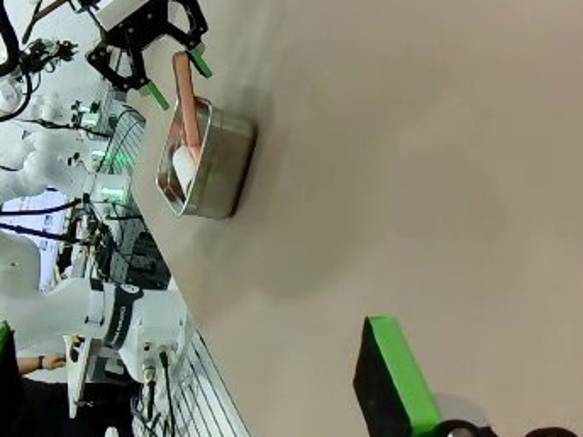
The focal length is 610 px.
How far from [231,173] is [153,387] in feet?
2.041

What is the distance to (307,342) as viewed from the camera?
1.492 feet

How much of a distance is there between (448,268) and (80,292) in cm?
88.8

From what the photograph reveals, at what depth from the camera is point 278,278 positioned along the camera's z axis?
0.523m

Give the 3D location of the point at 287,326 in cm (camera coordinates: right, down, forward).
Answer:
(-0.2, 8.7, 48.9)

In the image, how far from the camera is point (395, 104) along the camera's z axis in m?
0.415

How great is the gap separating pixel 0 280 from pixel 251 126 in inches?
24.61

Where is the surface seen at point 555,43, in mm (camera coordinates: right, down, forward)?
(138, -87, 288)

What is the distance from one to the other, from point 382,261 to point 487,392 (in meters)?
0.127

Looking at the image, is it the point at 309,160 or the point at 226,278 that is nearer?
the point at 309,160

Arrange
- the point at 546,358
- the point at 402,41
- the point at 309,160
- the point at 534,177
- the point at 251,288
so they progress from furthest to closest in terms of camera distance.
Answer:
the point at 251,288
the point at 309,160
the point at 402,41
the point at 534,177
the point at 546,358

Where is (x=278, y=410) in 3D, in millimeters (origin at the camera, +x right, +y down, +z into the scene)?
(-7, 152, 469)

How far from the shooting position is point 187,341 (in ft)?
3.667

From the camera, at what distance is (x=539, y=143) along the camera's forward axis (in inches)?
11.41

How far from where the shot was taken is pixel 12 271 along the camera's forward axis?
3.310ft

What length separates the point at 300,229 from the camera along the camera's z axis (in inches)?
20.00

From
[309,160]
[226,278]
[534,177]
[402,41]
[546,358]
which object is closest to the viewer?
[546,358]

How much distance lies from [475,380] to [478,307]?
37 mm

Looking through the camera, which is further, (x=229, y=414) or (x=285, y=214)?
(x=229, y=414)

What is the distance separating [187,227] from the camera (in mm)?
804

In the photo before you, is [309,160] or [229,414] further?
[229,414]

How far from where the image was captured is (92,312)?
1074mm

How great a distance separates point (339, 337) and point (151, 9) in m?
0.381
